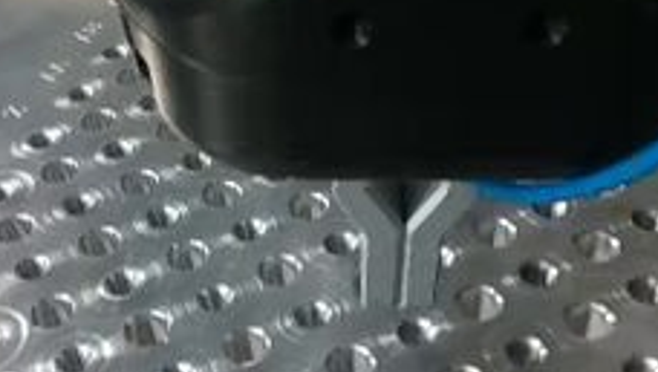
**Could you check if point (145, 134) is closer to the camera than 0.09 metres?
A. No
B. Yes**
A.

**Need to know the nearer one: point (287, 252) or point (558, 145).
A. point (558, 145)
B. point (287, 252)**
A.

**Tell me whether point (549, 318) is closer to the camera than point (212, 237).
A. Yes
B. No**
A.

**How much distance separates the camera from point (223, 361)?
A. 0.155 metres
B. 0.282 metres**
A.

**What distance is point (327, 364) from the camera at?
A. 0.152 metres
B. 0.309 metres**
A.

